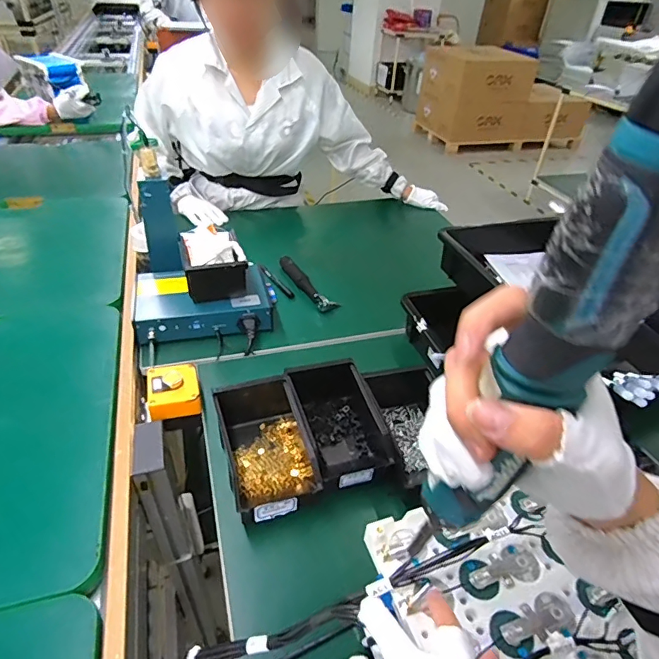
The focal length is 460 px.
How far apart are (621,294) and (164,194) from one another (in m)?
0.833

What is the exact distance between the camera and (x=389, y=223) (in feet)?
4.441

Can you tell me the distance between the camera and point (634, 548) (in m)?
0.250

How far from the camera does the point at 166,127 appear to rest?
111.5cm

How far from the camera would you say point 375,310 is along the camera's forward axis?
901 mm

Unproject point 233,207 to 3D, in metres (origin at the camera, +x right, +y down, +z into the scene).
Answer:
(-0.252, -0.318, 1.212)

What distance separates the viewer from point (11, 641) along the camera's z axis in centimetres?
42.1

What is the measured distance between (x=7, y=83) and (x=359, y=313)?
5.793 feet

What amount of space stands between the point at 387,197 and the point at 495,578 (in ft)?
3.658

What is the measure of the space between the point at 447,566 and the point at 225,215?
99.5 centimetres

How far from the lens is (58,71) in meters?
1.627

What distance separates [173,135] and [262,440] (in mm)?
829

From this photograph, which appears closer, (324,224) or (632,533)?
(632,533)

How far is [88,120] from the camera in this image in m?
1.692

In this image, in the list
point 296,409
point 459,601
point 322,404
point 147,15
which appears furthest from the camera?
point 147,15

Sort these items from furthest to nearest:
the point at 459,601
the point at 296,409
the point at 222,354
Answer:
the point at 222,354 > the point at 296,409 > the point at 459,601

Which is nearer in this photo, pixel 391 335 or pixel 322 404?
pixel 322 404

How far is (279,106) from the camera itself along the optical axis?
108.6cm

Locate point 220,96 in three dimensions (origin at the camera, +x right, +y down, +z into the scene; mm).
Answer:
(-244, -520, 1038)

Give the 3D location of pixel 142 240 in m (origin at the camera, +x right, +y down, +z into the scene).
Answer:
(-0.370, -0.175, 0.912)

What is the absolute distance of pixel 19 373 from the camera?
0.757 metres

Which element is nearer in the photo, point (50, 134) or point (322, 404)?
point (322, 404)

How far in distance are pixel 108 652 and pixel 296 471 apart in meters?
0.269
